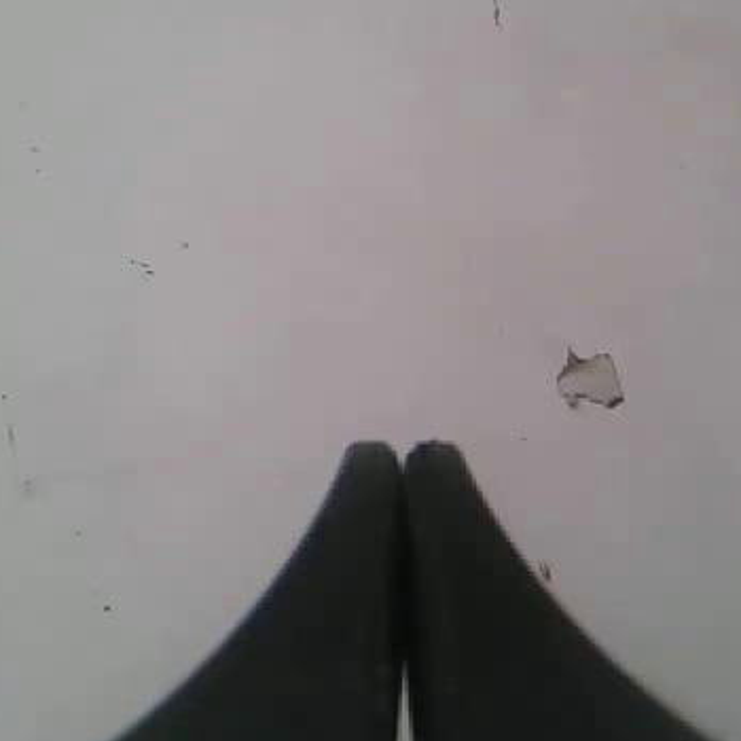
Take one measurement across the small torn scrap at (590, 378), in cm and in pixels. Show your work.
Real span ≈ 1.9 cm
Opposite edges: (557, 378), (617, 378)
Span in the image = 617 - 557 = 60 px
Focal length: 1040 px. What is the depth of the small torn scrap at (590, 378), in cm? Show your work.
Depth = focal length × real span / span in the image = 1040 × 1.9 / 60 = 32.9 cm
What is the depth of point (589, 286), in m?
0.349
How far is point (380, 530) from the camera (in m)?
0.094
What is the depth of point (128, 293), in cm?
31.2
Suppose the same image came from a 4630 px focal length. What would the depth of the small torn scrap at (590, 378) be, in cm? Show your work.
Depth = focal length × real span / span in the image = 4630 × 1.9 / 60 = 146.6 cm
